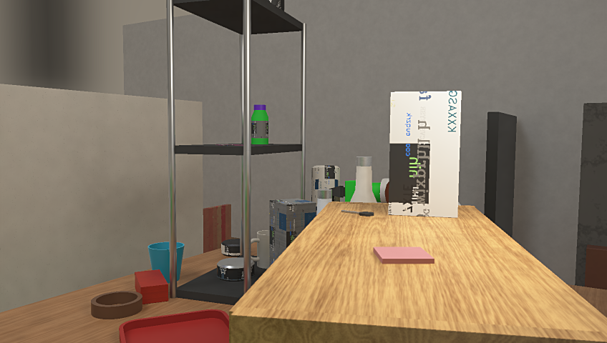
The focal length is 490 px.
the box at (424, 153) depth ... 0.672 m
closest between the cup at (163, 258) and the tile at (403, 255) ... The tile
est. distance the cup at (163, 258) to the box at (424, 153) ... 0.692 m
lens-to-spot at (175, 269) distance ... 1.026 m
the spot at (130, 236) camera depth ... 1.467 m
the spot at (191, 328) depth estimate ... 0.862 m
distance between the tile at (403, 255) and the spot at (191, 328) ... 0.548 m
